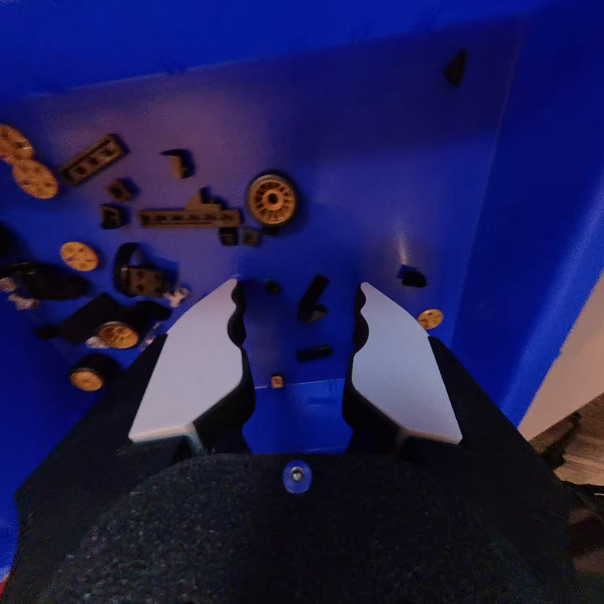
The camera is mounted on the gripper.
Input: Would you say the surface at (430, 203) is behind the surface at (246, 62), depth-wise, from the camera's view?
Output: yes
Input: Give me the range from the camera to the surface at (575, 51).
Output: ~80mm
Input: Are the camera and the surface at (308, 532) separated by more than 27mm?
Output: yes
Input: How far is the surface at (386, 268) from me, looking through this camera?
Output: ~143mm
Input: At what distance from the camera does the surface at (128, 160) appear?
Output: ~112mm
